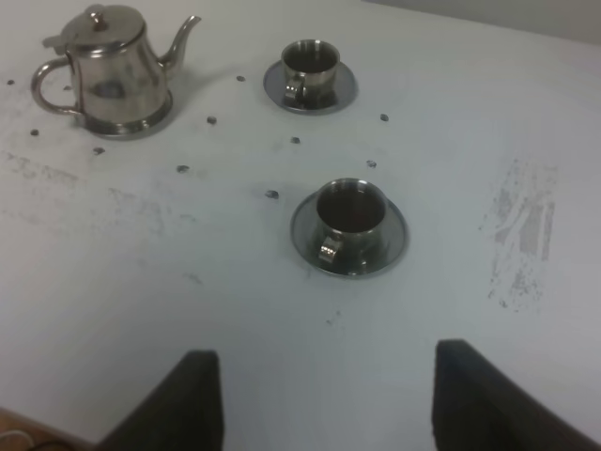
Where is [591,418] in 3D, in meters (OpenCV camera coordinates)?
(0.188, 0.121, 0.366)

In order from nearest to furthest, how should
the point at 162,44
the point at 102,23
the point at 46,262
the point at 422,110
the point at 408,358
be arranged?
the point at 408,358 < the point at 46,262 < the point at 102,23 < the point at 422,110 < the point at 162,44

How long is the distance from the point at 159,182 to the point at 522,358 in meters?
0.328

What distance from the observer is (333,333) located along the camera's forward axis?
0.407m

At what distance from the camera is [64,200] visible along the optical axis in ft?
1.611

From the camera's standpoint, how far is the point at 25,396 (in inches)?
14.84

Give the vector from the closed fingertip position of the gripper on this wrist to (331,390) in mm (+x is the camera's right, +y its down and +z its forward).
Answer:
(17, 77, 259)

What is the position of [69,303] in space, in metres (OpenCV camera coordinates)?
(-0.171, 0.055, 0.424)

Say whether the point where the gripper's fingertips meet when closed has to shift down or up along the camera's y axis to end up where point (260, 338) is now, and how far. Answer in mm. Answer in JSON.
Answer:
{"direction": "down", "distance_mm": 47}

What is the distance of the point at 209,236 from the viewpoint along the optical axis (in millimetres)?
466

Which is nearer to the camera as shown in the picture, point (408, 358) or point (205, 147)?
point (408, 358)

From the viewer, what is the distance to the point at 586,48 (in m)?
0.649

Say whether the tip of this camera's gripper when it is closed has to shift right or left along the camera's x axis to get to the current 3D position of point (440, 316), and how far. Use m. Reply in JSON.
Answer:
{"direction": "right", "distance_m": 0.100}

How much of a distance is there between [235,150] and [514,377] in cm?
30.8

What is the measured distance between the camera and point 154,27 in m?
0.672

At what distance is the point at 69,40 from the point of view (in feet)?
1.550

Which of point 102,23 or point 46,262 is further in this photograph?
point 102,23

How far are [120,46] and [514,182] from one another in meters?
0.359

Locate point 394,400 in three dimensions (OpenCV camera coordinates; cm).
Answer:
(6.3, 11.3, 37.4)

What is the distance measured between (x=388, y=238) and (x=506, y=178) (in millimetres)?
139

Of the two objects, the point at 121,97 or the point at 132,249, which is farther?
the point at 121,97

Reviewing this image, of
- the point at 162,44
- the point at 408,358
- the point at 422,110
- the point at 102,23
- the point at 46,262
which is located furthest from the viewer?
the point at 162,44

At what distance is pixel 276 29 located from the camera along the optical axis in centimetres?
67.2

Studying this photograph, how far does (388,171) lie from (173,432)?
17.76 inches

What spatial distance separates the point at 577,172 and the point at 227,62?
14.67 inches

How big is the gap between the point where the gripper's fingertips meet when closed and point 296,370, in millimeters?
276

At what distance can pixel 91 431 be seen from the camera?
1.186ft
